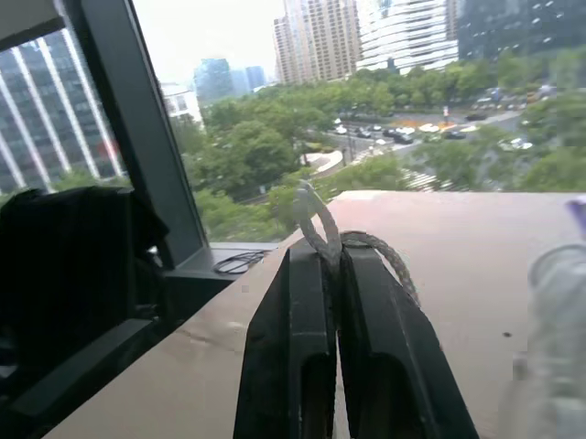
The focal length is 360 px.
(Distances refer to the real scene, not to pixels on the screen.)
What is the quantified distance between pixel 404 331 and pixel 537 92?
1.015m

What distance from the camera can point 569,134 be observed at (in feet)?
2.759

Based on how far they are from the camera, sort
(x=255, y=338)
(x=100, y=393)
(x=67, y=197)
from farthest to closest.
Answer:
(x=67, y=197), (x=100, y=393), (x=255, y=338)

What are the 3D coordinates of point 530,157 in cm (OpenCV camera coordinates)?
(59.6, -15.8, 89.9)

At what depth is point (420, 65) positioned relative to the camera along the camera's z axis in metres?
0.954

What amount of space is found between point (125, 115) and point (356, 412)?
4.371 feet

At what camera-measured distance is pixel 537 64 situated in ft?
2.716

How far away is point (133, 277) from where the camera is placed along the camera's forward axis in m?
0.886

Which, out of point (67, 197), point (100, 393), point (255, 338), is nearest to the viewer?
point (255, 338)

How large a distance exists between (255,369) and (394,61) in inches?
42.08

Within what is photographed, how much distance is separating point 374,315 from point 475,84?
101.7 cm

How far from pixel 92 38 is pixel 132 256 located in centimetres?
71.4

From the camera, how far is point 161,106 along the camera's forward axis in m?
1.326

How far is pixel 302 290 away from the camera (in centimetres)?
7.2

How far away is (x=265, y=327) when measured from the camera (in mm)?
67

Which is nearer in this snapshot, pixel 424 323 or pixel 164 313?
pixel 424 323

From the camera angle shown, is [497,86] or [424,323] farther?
[497,86]

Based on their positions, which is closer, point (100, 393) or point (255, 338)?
point (255, 338)

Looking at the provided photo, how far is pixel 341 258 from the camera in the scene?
3.40 inches

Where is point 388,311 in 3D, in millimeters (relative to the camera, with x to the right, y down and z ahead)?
(18, 17, 67)

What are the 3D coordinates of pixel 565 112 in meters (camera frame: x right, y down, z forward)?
(0.633, -0.251, 0.832)

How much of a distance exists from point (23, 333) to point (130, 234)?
33.5cm

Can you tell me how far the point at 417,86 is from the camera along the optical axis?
3.202 feet
